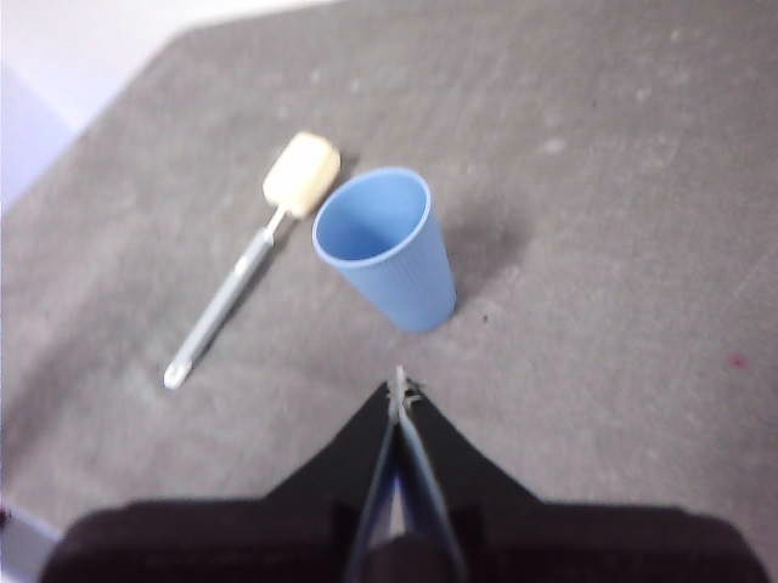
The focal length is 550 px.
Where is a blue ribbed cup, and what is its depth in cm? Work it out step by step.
Pixel: (377, 230)
Opposite edges: (360, 176), (401, 328)
Size in pixels = sqrt((401 - 360)^2 + (328 - 176)^2) = 157 px
Real size ≈ 11.4 cm
Depth = focal length * real size / size in pixels = 550 * 11.4 / 157 = 39.9 cm
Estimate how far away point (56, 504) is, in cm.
44.5
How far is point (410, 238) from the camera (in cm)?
33.1
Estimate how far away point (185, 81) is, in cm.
83.5
